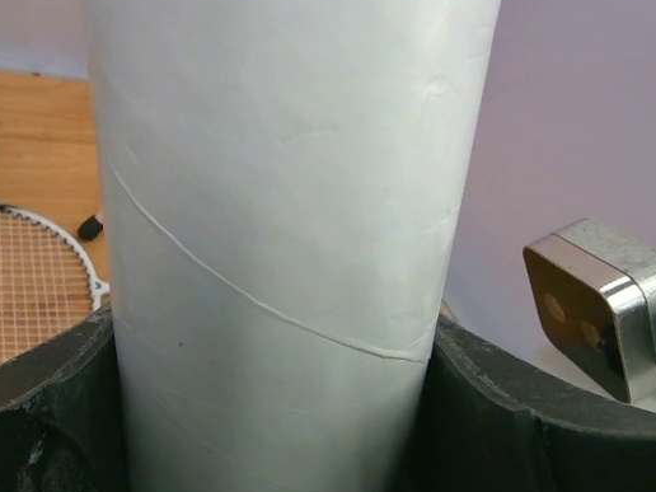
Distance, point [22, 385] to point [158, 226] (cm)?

3.2 centimeters

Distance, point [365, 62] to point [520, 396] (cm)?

5.2 centimeters

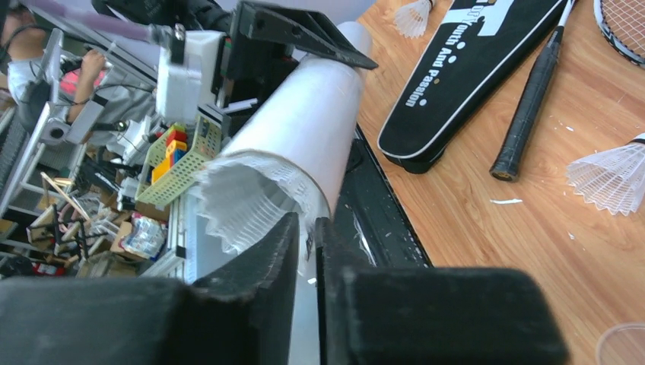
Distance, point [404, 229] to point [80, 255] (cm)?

293.5 centimeters

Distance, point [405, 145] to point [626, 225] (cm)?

24.9 centimeters

